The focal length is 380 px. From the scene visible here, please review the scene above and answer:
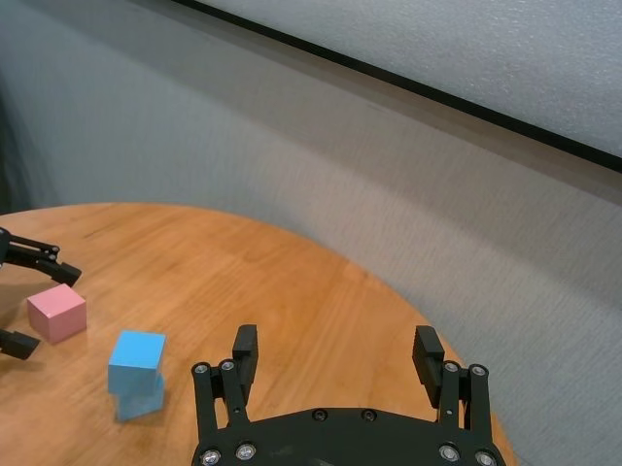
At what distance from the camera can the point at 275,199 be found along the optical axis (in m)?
0.598

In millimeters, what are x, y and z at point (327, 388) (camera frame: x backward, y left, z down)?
(-346, -14, 139)

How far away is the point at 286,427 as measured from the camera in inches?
4.26

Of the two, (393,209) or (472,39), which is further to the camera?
(393,209)

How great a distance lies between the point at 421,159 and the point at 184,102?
1.395ft

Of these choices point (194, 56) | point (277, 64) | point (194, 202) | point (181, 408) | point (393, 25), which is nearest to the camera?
point (181, 408)

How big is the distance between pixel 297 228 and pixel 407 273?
0.180 meters

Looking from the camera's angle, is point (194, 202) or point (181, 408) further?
point (194, 202)

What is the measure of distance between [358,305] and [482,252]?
15.6 centimetres

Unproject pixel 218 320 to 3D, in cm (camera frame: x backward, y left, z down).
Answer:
(-38.0, 9.2, 8.5)

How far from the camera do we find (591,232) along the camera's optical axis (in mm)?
373

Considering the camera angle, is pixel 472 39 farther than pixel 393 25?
No

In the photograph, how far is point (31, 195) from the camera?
45.76 inches

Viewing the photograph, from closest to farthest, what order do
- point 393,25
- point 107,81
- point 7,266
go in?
point 7,266
point 393,25
point 107,81

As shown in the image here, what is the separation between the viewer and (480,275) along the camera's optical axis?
0.448 metres

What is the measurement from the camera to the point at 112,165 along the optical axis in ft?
2.777

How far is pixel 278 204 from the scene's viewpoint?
0.596m

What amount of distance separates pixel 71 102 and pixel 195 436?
88.0 centimetres

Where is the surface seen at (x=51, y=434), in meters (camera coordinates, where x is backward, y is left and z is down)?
(-0.253, 0.172, 0.133)

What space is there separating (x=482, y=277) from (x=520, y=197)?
10.2 centimetres

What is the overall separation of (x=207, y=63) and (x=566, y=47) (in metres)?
0.480

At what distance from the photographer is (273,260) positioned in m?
0.495

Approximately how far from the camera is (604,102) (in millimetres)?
324
